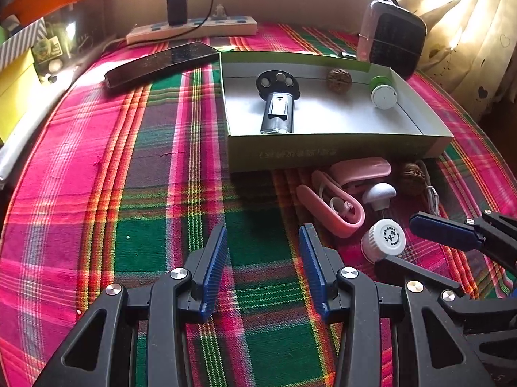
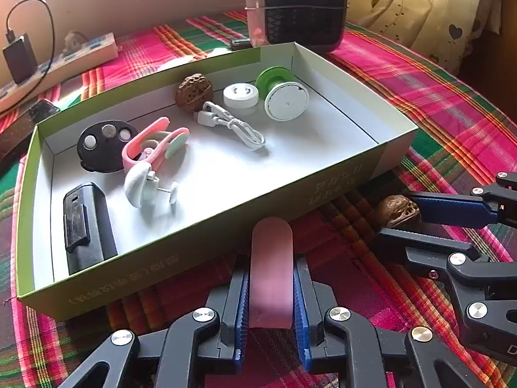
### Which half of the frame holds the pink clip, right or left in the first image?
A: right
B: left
A: right

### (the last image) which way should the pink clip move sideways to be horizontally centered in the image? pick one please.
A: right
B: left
A: right

